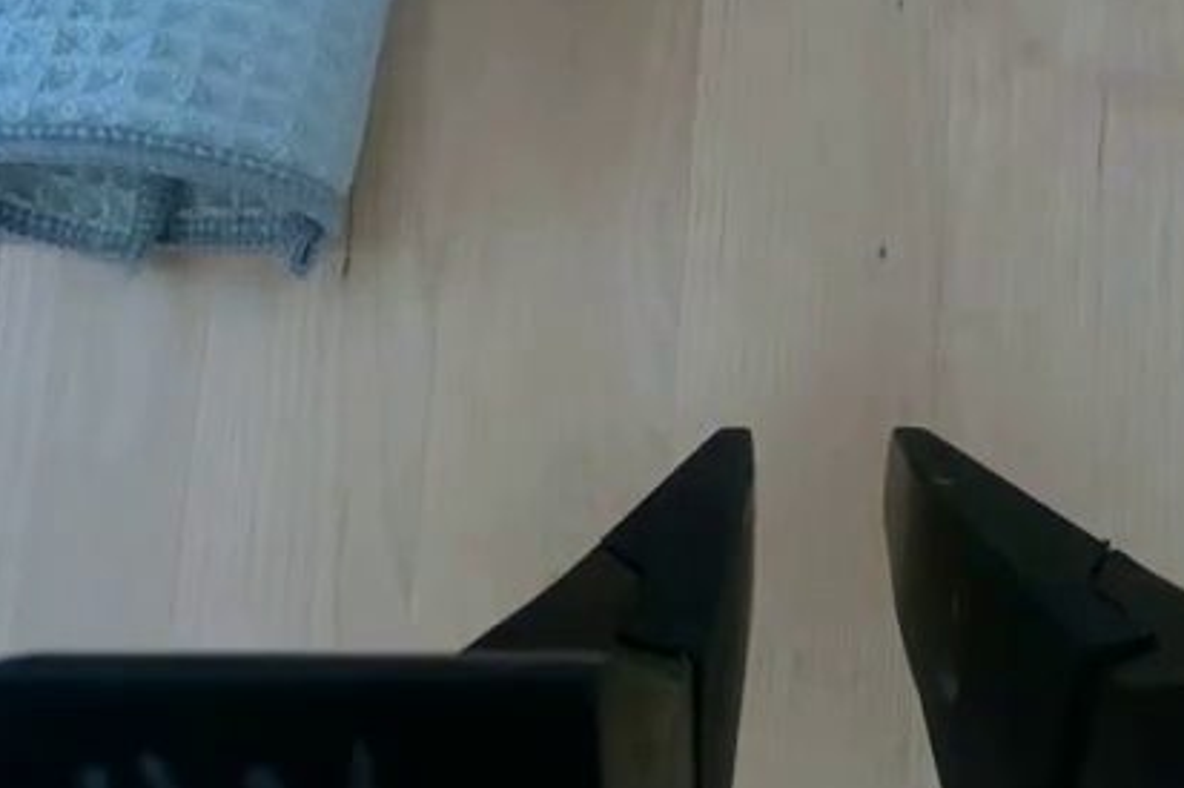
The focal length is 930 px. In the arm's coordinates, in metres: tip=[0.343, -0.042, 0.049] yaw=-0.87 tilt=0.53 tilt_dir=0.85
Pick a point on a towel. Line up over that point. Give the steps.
Towel: at (15, 110)
Where the gripper would land: (814, 486)
Gap right in the image ≈ -0.124 m
Gap up in the image ≈ 0.059 m
Image right, in the arm's axes = (cos(yaw), sin(yaw)) = (cos(-0.87), sin(-0.87)) = (0.645, -0.764)
Image up, in the arm's axes = (-sin(yaw), cos(yaw)) = (0.764, 0.645)
Move = gap right × image right + gap up × image up = -0.124 × (0.645, -0.764) + 0.059 × (0.764, 0.645) = (-0.035, 0.133) m
Goal = tip + move = (0.343, -0.042) + (-0.035, 0.133) = (0.308, 0.091) m
Distance to move = √((-0.035)² + 0.133²) = 0.138 m
Already lined up (within 0.02 m)? 0.138 ≥ 0.02, so no
